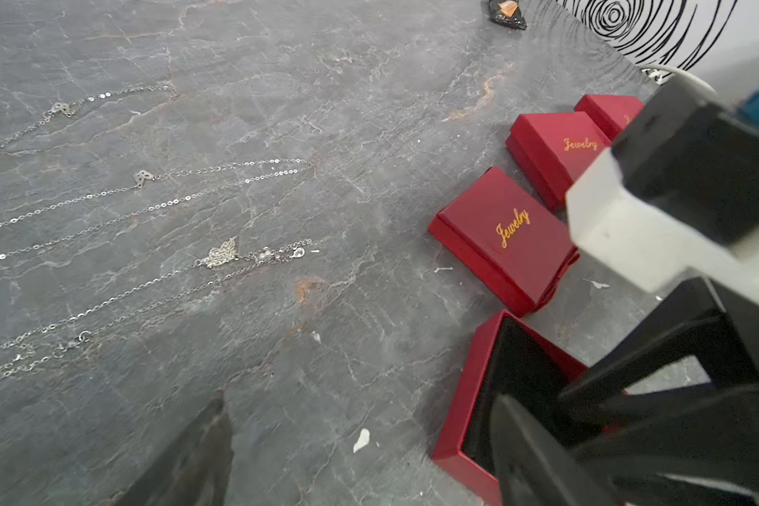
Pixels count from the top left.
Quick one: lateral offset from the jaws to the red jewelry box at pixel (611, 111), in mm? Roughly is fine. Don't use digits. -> two hundred sixty-five millimetres right
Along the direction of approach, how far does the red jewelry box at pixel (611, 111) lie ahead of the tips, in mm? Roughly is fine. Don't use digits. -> three hundred twenty-five millimetres
